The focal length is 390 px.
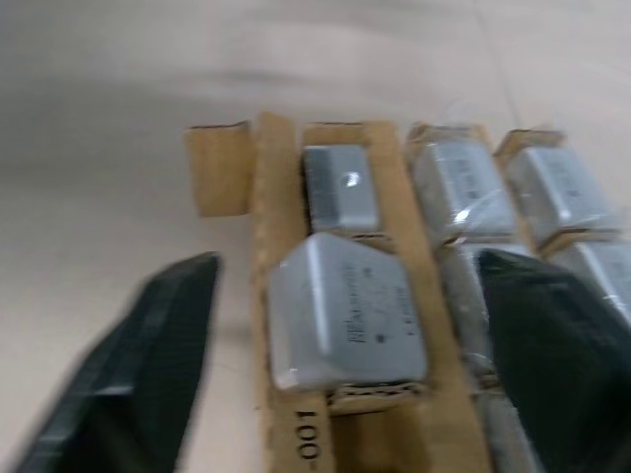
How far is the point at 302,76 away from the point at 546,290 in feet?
0.640

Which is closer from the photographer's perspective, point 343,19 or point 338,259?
point 338,259

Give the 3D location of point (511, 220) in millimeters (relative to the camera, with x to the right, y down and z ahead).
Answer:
(69, -4, 133)

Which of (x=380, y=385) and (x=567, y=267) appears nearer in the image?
(x=380, y=385)

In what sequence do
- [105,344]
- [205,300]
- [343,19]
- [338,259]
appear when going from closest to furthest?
1. [105,344]
2. [205,300]
3. [338,259]
4. [343,19]

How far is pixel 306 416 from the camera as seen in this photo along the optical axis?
10.5cm

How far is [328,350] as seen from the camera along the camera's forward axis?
0.098 metres

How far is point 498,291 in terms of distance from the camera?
87mm

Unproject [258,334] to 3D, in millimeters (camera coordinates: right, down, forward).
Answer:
(-17, 33, 125)

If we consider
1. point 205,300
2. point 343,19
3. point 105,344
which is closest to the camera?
point 105,344

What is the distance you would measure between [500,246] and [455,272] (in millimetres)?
17

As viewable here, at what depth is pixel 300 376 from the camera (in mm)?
100

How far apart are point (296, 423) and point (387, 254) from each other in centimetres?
5.8

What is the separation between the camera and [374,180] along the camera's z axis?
0.481 ft

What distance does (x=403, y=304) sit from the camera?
11.6 centimetres

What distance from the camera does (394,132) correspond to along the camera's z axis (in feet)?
0.549

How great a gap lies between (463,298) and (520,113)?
0.556 ft

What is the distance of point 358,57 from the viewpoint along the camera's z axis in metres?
0.246

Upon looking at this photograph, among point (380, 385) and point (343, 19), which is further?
point (343, 19)

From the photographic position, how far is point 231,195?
0.543 feet

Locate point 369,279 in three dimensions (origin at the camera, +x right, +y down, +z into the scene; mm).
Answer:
(17, 14, 115)

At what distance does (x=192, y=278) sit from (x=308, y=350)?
3.7cm

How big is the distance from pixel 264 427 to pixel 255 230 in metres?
0.066
